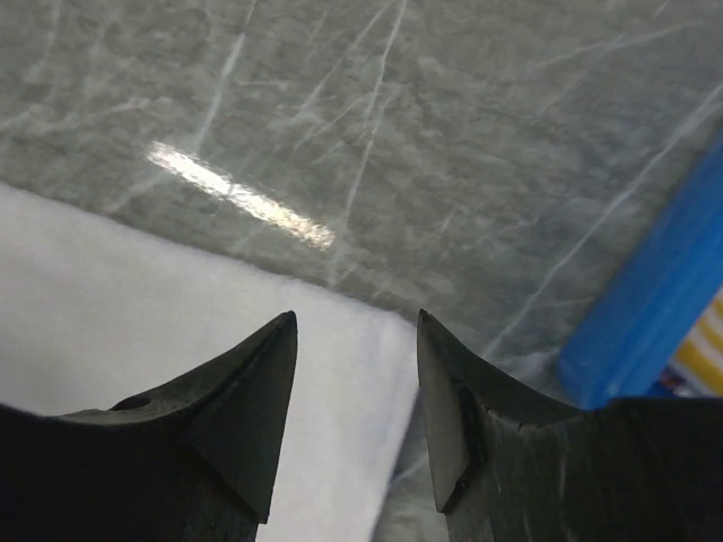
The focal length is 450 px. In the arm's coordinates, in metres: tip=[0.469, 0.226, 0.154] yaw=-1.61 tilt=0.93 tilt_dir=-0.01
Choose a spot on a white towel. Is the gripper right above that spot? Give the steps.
White towel: pixel (111, 309)
Going straight down, the gripper lands at: (371, 308)
Gap right in the image ≈ -0.172 m
Gap up in the image ≈ -0.002 m
Image right, in the arm's axes = (cos(yaw), sin(yaw)) = (cos(-1.61), sin(-1.61)) = (-0.039, -0.999)
Image up, in the arm's axes = (-sin(yaw), cos(yaw)) = (0.999, -0.039)
Move = gap right × image right + gap up × image up = -0.172 × (-0.039, -0.999) + (-0.002) × (0.999, -0.039) = (0.005, 0.172) m
New position = tip + move = (0.469, 0.226) + (0.005, 0.172) = (0.474, 0.398) m
Length of the move = √(0.005² + 0.172²) = 0.172 m
Lined up (within 0.02 m)? 0.172 ≥ 0.02, so no
